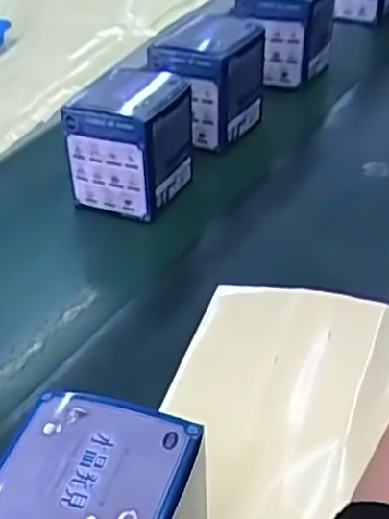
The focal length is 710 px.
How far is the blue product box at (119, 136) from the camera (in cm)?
60.4
